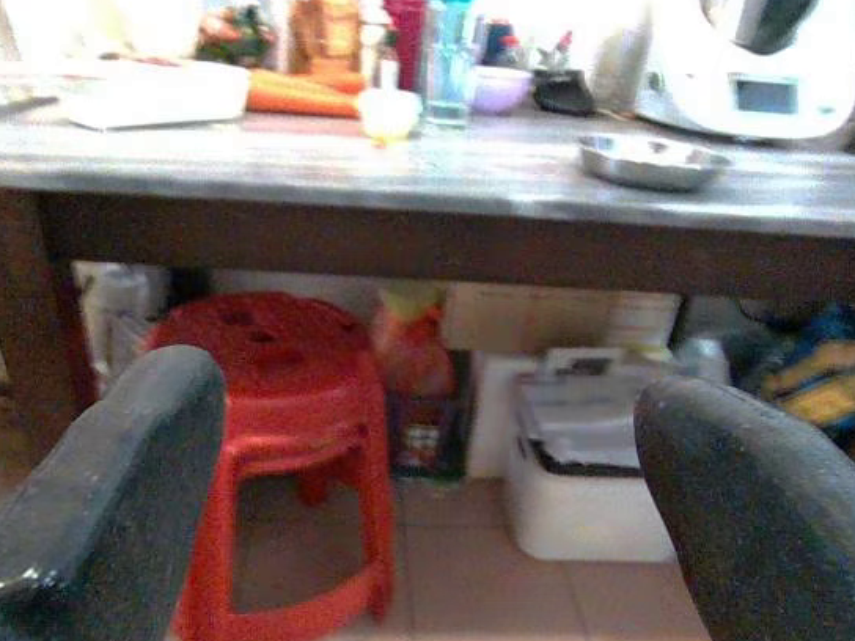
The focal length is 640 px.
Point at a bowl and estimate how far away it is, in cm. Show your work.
Position in the image: (388, 110)
Endpoints: (360, 117), (418, 117)
Span in the image = 418 - 360 = 58 px
Actual span ≈ 7.0 cm
Depth = focal length × actual span / span in the image = 640 × 7.0 / 58 = 77.2 cm
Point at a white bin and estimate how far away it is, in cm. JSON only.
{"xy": [563, 516], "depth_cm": 108.0}
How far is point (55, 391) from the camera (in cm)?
70.0
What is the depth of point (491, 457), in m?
1.289
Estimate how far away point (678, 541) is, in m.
0.090
